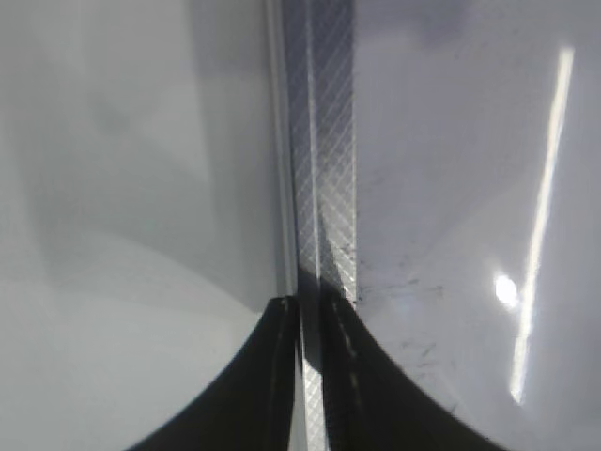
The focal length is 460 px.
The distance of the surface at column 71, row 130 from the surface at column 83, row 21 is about 2.2 cm.
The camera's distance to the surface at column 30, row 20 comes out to 9.0 cm.
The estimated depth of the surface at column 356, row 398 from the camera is 7.4 cm.
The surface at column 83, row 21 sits 9.3 cm from the camera.
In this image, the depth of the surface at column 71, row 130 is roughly 9.9 cm.
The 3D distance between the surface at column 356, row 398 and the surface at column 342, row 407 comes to 0.6 cm.
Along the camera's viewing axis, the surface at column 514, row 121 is 11.7 cm out.
